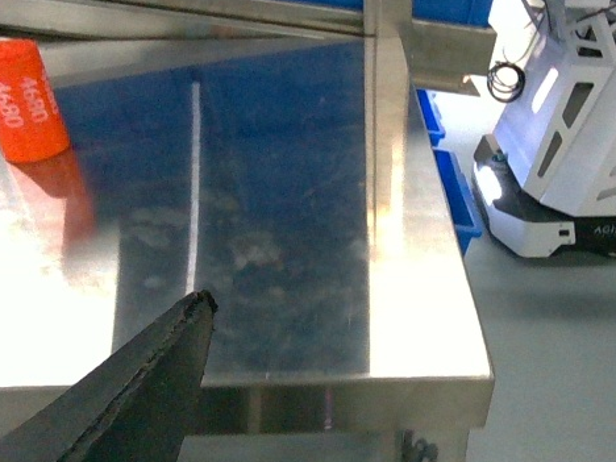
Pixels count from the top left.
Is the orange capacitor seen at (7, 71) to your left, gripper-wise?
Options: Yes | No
Yes
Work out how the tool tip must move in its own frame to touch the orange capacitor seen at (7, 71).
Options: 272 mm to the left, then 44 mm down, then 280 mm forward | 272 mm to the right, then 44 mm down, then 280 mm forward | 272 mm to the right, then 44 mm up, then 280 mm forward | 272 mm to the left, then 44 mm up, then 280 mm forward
272 mm to the left, then 44 mm down, then 280 mm forward
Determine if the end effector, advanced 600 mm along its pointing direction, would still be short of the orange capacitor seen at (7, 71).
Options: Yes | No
No
